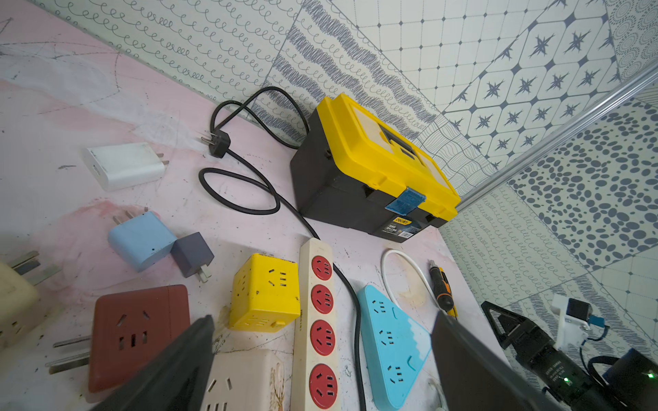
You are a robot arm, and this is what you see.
Taking depth into account, the brown adapter @ 137,334 and the black plug @ 217,142 are 27.1 cm apart.
The depth of the black plug @ 217,142 is 36.7 cm.
The spot at 458,362 lies at a distance from the spot at 561,73 of about 82.8 cm.
